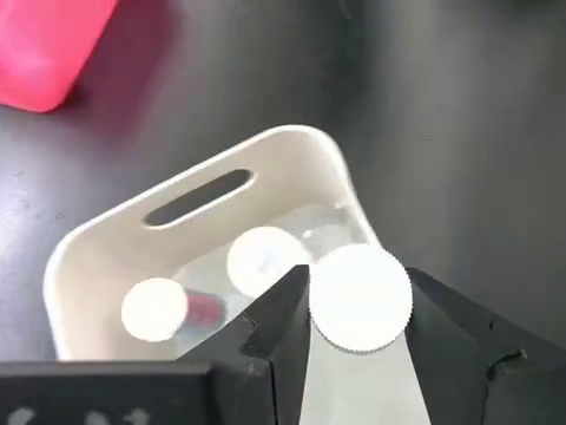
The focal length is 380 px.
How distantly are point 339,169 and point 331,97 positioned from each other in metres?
0.112

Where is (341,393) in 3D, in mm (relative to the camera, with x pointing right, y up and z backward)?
(32, -99, -206)

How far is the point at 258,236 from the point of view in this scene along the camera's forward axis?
0.585ft

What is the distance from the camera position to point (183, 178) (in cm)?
17.3

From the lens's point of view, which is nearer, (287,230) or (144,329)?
(144,329)

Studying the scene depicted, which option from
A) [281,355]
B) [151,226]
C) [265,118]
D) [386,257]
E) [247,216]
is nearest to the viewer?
[281,355]

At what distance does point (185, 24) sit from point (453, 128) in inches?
8.66

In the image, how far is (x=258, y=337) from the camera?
6.6 cm

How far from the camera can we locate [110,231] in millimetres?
187

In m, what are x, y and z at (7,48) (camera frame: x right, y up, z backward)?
(-0.176, 0.105, -0.264)

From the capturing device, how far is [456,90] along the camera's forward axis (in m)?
0.241

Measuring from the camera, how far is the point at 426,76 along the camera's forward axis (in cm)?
24.9

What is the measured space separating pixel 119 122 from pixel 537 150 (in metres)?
0.287

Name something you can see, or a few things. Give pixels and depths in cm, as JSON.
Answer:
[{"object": "white-capped medicine bottle", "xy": [357, 299], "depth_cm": 9.2}]

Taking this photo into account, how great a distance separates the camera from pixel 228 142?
0.883 ft

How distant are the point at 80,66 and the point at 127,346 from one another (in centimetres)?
23.6

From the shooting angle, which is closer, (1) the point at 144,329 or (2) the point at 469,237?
(1) the point at 144,329

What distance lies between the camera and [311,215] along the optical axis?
236mm
